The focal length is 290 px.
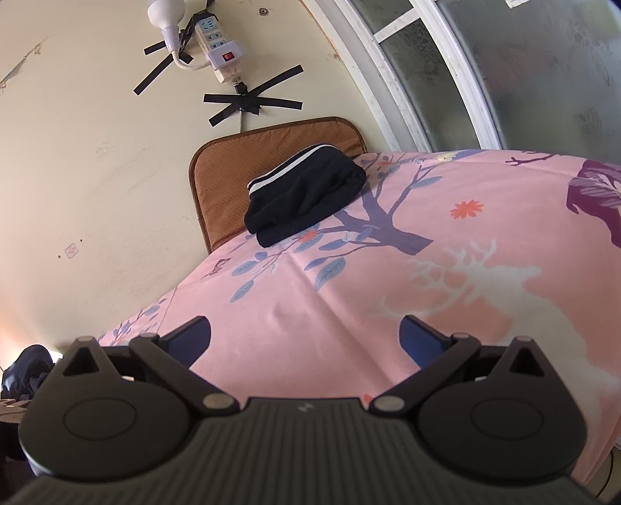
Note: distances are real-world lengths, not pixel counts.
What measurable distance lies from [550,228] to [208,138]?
57.6 cm

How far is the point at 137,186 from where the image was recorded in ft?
1.701

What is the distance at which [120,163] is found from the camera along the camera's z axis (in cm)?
49.4

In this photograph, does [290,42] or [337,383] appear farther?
[290,42]

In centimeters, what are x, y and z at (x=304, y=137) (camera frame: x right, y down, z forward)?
(-0.1, -24.0, 58.2)

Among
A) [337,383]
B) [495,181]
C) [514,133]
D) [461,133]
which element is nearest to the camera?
[337,383]

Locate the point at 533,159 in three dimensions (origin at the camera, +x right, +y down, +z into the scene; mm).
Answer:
(254, -103, 239)

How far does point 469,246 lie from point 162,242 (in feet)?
1.832

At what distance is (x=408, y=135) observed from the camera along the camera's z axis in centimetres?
61.3

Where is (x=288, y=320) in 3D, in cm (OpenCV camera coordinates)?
(-1.5, 6.0, 24.9)

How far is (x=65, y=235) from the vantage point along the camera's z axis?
48.5 centimetres

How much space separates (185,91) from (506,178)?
57.9 centimetres

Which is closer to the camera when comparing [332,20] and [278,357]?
[278,357]

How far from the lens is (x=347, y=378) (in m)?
0.167

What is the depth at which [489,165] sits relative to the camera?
0.283 meters

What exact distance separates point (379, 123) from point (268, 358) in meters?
0.598

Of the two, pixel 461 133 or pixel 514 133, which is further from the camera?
pixel 461 133

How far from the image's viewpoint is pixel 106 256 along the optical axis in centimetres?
52.9

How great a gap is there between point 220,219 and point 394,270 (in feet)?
1.410

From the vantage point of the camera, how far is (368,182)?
0.418 m

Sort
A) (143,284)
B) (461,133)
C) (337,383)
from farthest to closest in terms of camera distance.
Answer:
(143,284), (461,133), (337,383)

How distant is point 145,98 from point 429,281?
0.608 meters

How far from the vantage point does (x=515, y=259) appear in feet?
0.535
